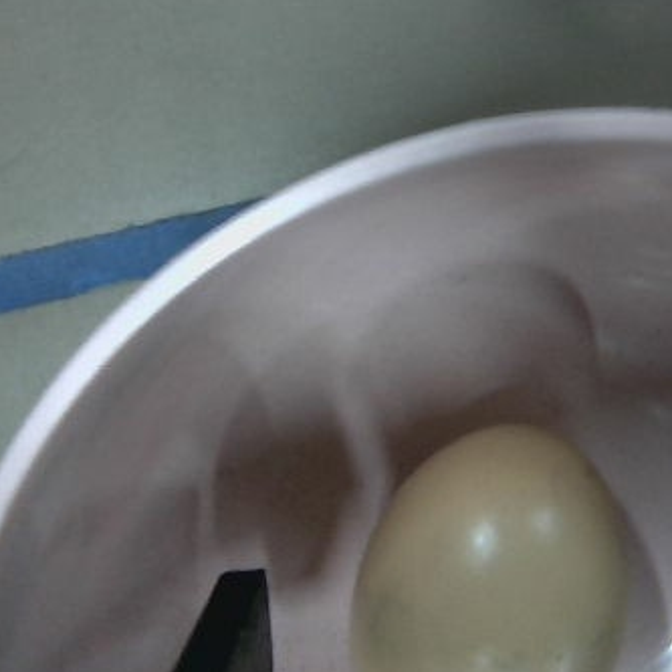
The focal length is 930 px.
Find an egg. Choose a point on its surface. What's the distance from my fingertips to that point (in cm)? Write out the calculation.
Where the fingertips would meet: pixel (511, 602), depth ≈ 16.0 cm
Egg: pixel (489, 592), depth ≈ 14.0 cm
Ahead = object depth - fingertip depth = 14.0 - 16.0 = -2.0 cm
Right of the fingertips ≈ -0.5 cm
Down from the fingertips ≈ -0.9 cm
Distance = √(ahead² + right² + down²) = √((-2.0)² + (-0.5)² + (-0.9)²) = 2.2 cm
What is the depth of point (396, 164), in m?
0.099
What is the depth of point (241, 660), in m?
0.128
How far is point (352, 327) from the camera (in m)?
0.152
